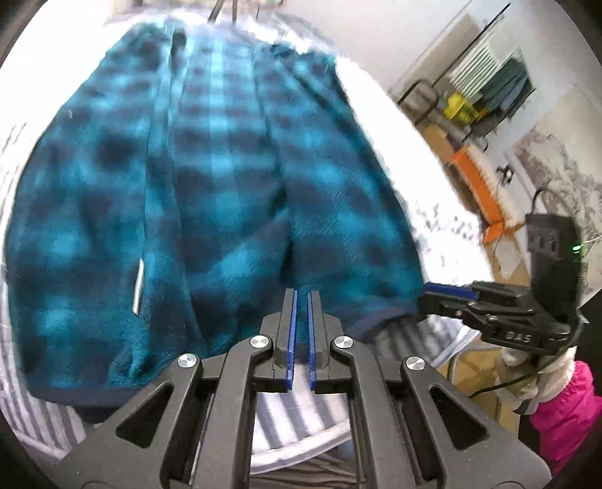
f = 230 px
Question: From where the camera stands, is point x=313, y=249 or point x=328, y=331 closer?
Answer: point x=328, y=331

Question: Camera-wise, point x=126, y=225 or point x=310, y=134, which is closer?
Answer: point x=126, y=225

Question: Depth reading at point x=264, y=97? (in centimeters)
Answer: about 26.7 centimeters

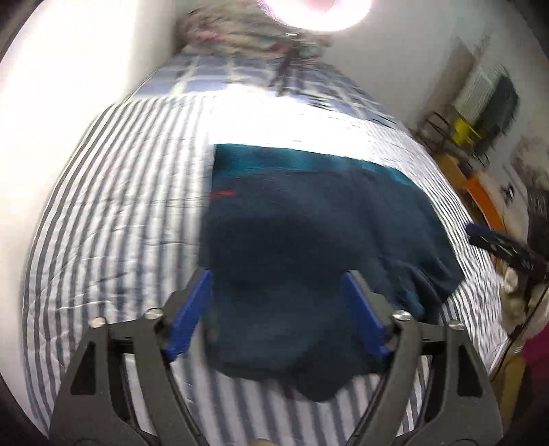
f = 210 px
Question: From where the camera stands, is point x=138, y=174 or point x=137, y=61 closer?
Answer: point x=138, y=174

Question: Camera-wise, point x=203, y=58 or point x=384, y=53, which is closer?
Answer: point x=203, y=58

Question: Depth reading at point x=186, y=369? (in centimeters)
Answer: about 15.1 centimeters

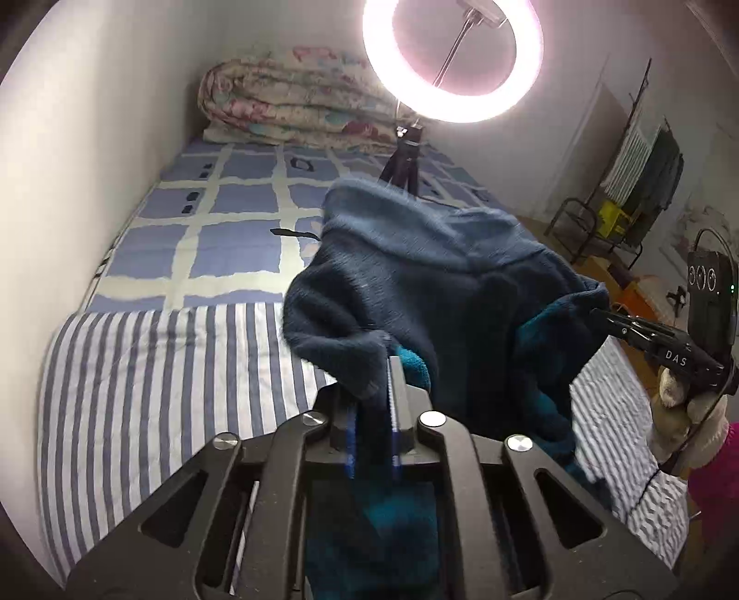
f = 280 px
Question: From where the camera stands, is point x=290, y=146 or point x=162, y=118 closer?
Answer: point x=162, y=118

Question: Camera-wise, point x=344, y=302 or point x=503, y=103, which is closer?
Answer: point x=344, y=302

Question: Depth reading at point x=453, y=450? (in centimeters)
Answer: about 6.2 centimeters

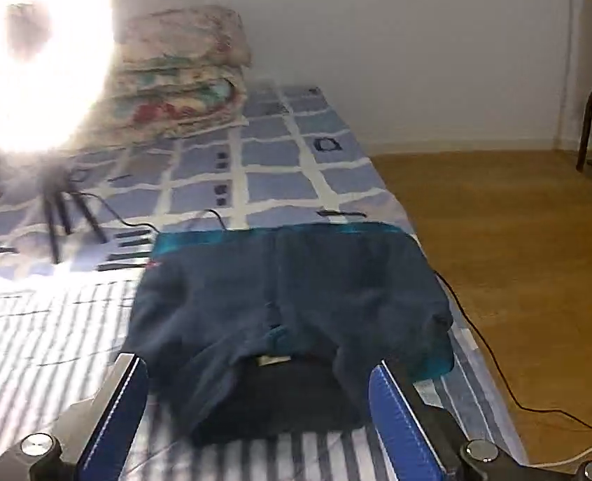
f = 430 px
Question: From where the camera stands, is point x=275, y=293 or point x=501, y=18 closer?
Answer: point x=275, y=293

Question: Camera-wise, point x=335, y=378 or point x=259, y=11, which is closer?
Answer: point x=335, y=378

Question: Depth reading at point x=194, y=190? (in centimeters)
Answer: about 80.3 centimeters

